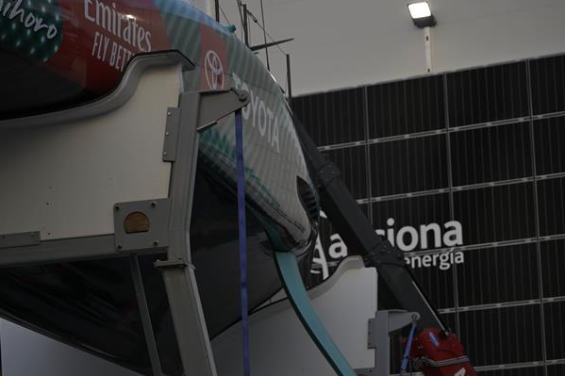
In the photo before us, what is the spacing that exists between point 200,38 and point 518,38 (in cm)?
1355

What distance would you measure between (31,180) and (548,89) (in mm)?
14318

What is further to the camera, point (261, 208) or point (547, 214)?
point (547, 214)

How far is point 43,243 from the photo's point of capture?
693 centimetres

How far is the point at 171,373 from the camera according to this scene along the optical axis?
1097 cm

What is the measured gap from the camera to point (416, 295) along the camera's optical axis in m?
13.6

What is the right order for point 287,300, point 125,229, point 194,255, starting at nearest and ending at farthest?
point 125,229
point 194,255
point 287,300

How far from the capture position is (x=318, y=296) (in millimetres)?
11712

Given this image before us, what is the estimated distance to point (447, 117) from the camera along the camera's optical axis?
20.7m

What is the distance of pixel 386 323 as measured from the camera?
1117 cm

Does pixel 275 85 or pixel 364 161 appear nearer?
pixel 275 85

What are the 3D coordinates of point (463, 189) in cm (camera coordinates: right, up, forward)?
(305, -3, 2037)

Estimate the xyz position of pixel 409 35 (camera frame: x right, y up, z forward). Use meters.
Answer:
(2.31, 2.77, 21.93)

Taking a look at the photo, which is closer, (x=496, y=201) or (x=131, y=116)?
(x=131, y=116)

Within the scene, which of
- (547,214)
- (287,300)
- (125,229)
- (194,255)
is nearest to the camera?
(125,229)

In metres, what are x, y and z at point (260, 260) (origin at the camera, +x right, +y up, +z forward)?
(-0.18, -0.61, 10.09)

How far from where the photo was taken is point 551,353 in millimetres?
19208

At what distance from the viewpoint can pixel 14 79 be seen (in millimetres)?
6903

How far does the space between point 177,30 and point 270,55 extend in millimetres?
15486

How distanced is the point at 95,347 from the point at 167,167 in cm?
382

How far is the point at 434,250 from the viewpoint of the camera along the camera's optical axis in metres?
20.4

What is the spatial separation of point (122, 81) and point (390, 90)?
1453 centimetres

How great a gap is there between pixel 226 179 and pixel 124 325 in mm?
2088
